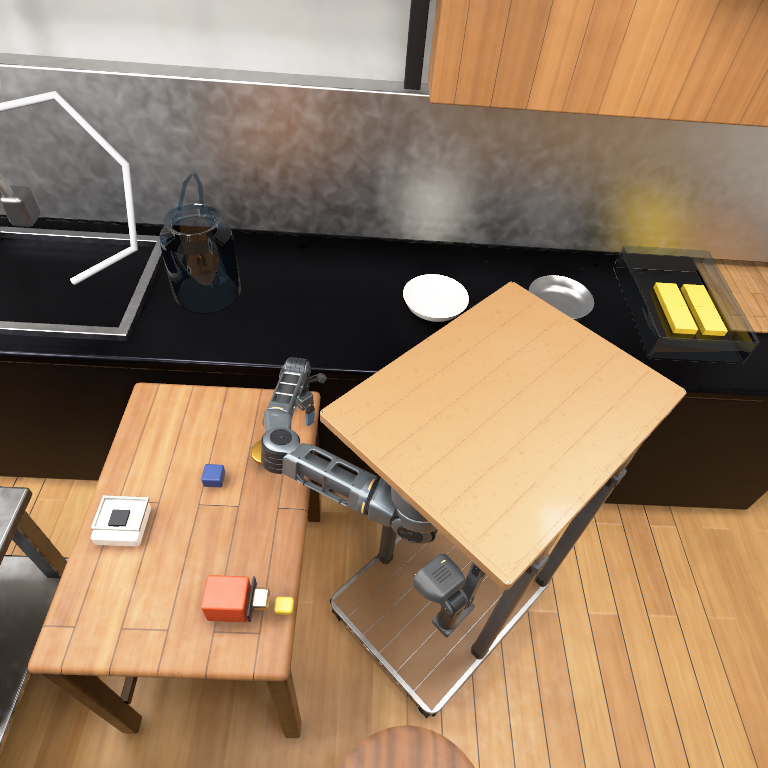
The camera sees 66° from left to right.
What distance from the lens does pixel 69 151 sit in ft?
7.386

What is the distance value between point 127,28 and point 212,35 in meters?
0.308

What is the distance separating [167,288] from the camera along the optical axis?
2.333 metres

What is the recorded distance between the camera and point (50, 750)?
206.5 cm

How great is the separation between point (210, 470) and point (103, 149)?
1.351 meters

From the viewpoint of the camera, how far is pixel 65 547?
8.350ft

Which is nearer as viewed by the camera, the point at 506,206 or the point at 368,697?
the point at 368,697

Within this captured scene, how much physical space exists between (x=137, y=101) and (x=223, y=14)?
17.34 inches

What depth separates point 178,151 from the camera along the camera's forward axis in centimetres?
224.5

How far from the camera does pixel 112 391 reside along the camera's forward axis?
2.246 metres

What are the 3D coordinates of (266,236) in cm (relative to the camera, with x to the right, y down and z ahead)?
(-51.9, -65.2, 259.5)

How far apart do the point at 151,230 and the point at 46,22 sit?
805 millimetres

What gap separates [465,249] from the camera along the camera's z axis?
103.33 inches

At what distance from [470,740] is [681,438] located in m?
1.444

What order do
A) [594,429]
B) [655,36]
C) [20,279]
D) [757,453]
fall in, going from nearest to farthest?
1. [594,429]
2. [655,36]
3. [20,279]
4. [757,453]

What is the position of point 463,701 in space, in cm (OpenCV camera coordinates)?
(30.5, 121.7, 225.0)

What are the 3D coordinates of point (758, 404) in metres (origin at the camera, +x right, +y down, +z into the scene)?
(1.435, 0.079, 2.249)

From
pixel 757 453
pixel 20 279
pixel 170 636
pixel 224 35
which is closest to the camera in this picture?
pixel 170 636

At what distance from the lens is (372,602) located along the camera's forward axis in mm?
2334

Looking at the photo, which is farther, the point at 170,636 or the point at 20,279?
the point at 20,279

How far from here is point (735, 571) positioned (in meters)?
2.669

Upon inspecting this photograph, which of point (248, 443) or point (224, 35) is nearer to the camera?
point (248, 443)

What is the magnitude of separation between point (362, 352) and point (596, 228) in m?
1.158
